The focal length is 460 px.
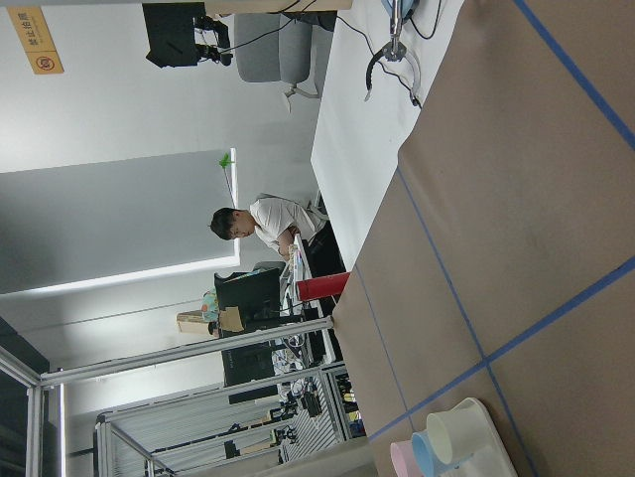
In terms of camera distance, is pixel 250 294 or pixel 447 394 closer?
pixel 447 394

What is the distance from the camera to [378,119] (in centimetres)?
120.0

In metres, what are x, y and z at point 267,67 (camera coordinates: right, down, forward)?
(-0.297, -0.984, 2.662)

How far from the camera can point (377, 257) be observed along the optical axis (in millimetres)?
1078

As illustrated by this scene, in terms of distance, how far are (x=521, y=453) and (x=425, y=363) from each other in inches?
11.00

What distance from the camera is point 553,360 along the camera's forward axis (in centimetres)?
56.9

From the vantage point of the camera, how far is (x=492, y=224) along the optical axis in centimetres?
64.1

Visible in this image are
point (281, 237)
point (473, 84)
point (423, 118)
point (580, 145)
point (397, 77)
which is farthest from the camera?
point (281, 237)

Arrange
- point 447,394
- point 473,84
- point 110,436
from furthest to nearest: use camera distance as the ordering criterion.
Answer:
point 110,436, point 447,394, point 473,84

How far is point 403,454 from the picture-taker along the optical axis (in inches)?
35.03

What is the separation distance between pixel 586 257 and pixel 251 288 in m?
1.91

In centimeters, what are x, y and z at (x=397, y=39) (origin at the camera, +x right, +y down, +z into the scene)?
(16.3, -41.0, 95.1)

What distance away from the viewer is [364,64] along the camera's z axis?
1.23 metres

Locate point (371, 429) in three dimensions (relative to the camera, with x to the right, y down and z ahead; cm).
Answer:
(15.4, 56.0, 133.3)

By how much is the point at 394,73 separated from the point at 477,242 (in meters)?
0.56

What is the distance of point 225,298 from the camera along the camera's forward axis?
2.26 metres

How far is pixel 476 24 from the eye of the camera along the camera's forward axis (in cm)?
60.6

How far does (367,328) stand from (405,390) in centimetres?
22.1

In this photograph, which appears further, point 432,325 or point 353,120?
point 353,120

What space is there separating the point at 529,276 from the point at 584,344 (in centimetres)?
10.4

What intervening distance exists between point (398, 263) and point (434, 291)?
0.15 meters

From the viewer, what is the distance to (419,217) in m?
0.84

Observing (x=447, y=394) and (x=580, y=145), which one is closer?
(x=580, y=145)
